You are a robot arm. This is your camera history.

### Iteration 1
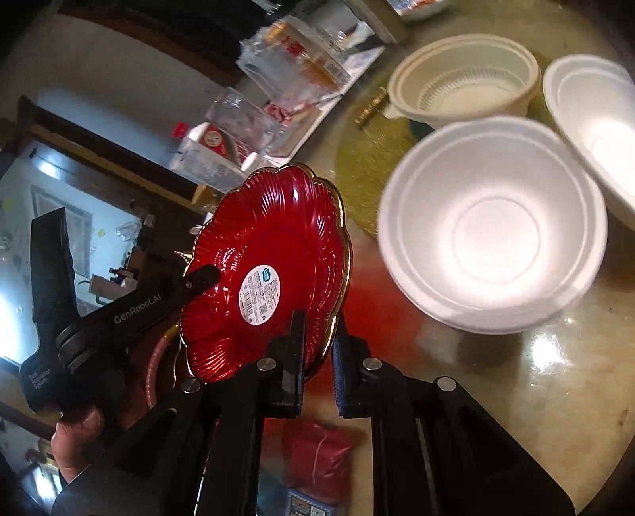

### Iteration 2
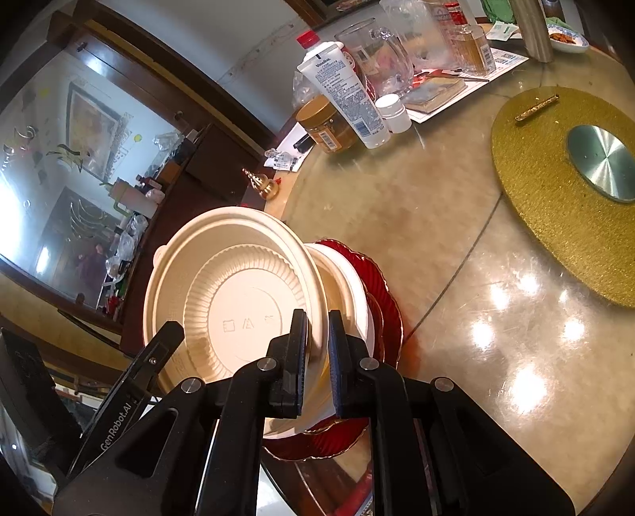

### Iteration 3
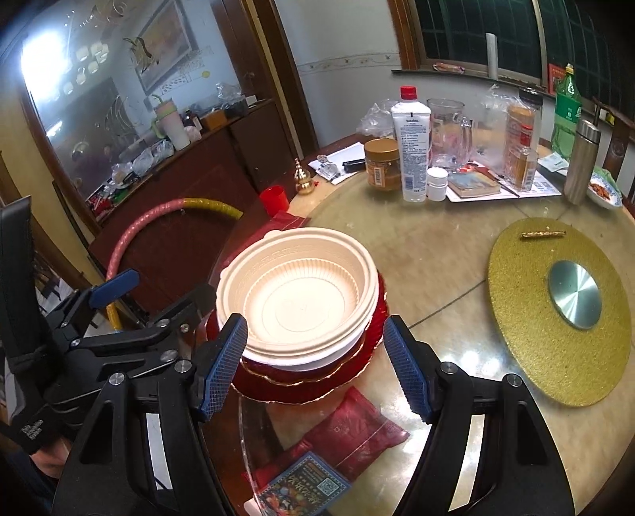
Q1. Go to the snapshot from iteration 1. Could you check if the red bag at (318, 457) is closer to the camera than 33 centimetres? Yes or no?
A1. Yes

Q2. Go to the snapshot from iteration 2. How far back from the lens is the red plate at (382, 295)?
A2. 17.1 centimetres

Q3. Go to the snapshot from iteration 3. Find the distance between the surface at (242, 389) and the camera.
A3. 19.7 centimetres

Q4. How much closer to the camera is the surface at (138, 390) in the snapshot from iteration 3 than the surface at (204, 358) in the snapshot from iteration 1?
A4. 10.2 centimetres

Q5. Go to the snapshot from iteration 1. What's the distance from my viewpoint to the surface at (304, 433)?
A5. 18.6 centimetres

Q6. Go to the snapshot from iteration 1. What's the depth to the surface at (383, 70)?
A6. 32.2 centimetres

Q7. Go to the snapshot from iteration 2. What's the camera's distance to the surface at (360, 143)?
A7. 38.5 centimetres

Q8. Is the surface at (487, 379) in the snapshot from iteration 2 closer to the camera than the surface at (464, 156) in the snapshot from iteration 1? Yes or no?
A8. No

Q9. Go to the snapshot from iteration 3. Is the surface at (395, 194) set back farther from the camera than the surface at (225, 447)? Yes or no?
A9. Yes

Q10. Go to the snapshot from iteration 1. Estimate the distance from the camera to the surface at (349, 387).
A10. 7.1 centimetres

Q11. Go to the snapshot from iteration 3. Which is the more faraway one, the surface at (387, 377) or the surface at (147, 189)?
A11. The surface at (147, 189)

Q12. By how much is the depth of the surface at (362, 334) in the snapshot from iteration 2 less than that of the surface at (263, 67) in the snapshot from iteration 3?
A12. 97.5 centimetres

